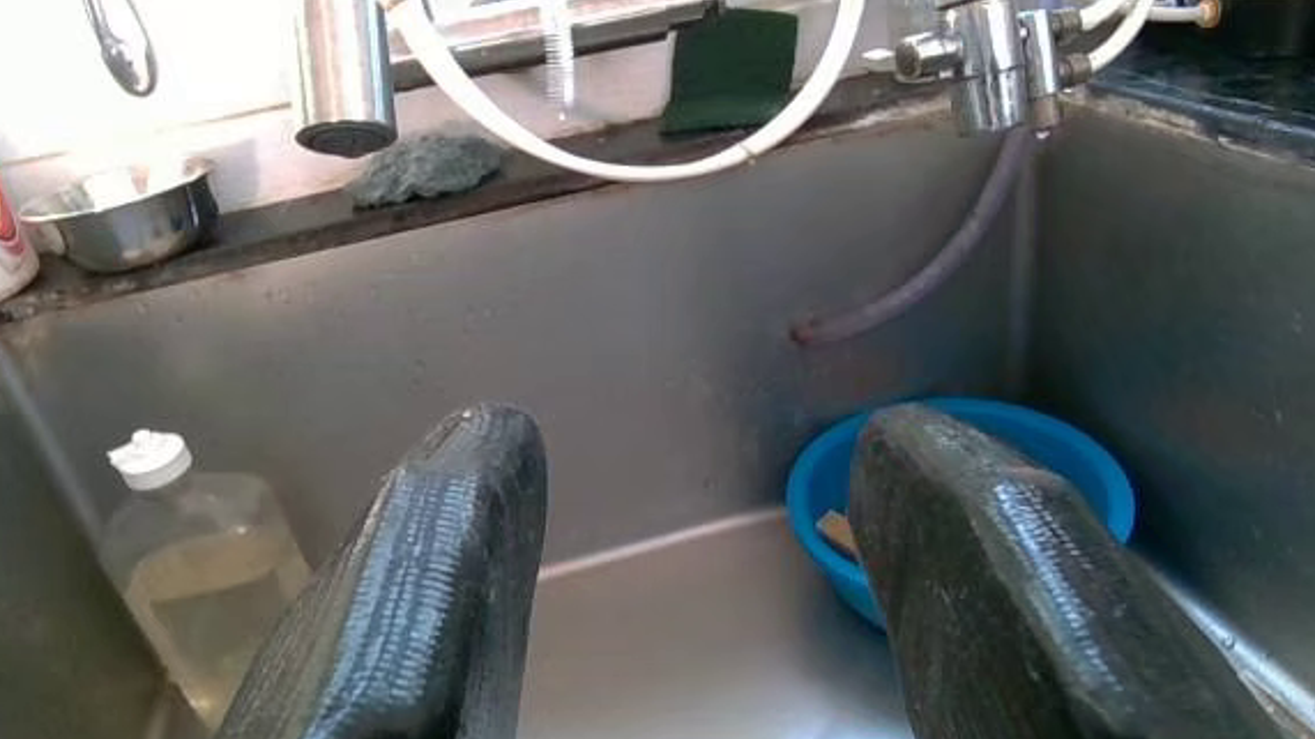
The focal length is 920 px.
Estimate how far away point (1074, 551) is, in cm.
6.6
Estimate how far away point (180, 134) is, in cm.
45.3
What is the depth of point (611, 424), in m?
0.497
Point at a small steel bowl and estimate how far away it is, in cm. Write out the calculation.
Location: (125, 217)
Endpoints: (39, 236), (213, 201)
Span in the image = sqrt((213 - 39)^2 + (236 - 201)^2) = 177 px
True span: about 7.7 cm
Depth = focal length * true span / span in the image = 920 * 7.7 / 177 = 40.0 cm
